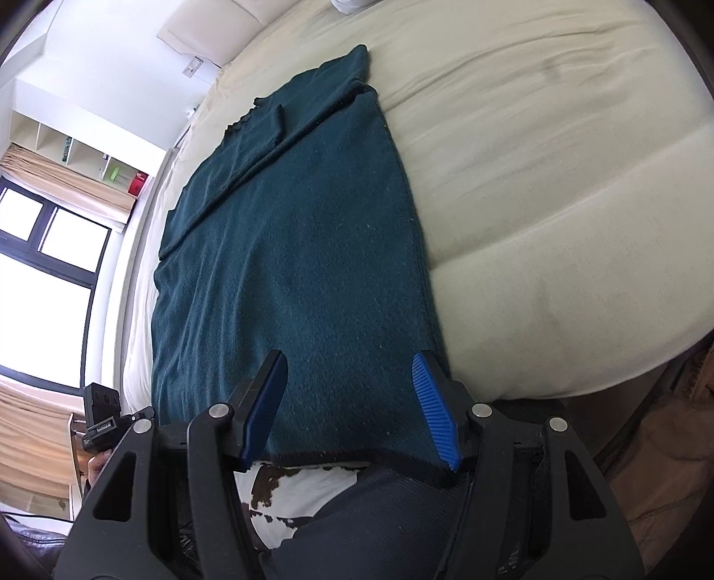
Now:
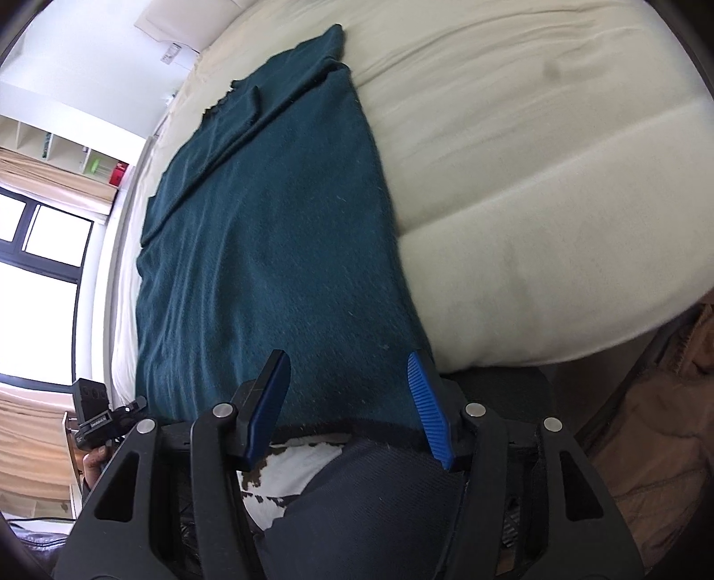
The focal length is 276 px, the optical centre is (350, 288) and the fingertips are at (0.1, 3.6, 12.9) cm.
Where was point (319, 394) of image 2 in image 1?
[342, 423]
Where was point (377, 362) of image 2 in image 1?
[404, 396]
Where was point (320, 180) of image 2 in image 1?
[349, 206]
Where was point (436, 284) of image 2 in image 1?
[468, 320]
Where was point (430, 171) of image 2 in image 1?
[461, 203]
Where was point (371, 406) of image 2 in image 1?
[394, 438]
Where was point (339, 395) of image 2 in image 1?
[364, 426]
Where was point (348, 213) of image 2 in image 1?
[378, 243]
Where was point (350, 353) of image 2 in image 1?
[379, 386]
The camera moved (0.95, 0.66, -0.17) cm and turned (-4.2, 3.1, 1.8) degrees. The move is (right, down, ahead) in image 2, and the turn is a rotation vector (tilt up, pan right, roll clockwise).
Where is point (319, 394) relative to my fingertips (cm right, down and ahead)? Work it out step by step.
Match in image 1: (342, 423)
Lens distortion: too large to triangulate
Depth by eye ≈ 17.0 cm
Right of the camera ≈ -2.0 cm
Down from the camera ≈ 6.9 cm
Offset = (right, down, depth) - fingertips = (-2.0, 6.9, 17.0) - (0.1, 3.6, 12.9) = (-2.1, 3.3, 4.1) cm
Between the fingers? no
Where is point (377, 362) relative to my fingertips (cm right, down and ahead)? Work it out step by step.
Match in image 1: (404, 396)
Lens distortion: too large to triangulate
Depth by eye ≈ 15.0 cm
Right of the camera ≈ 1.5 cm
Down from the camera ≈ 4.2 cm
Offset = (right, down, depth) - fingertips = (1.5, 4.2, 15.0) - (0.1, 3.6, 12.9) = (1.4, 0.6, 2.1) cm
Between the fingers? no
